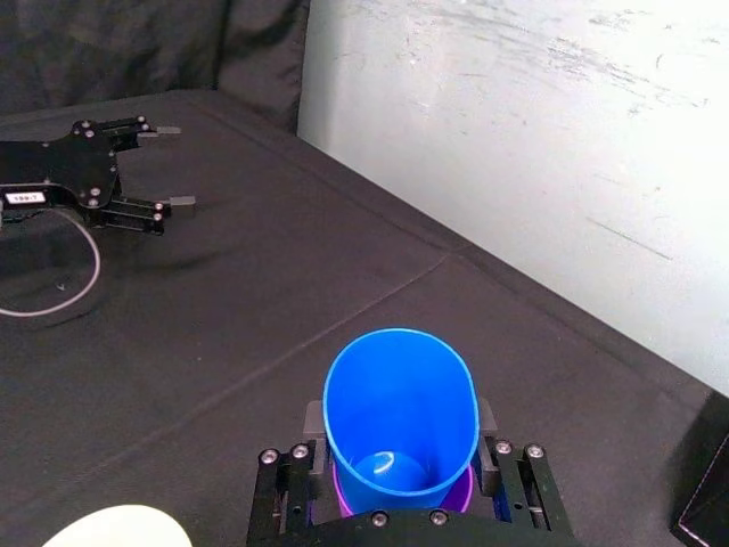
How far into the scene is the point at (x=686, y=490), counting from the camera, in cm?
about 29.6 cm

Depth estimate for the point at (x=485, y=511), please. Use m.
about 0.268 m

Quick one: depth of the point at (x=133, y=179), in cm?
about 52.8 cm

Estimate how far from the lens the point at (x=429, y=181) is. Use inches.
about 34.1 in

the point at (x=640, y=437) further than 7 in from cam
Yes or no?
yes

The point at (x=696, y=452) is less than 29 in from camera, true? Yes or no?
yes

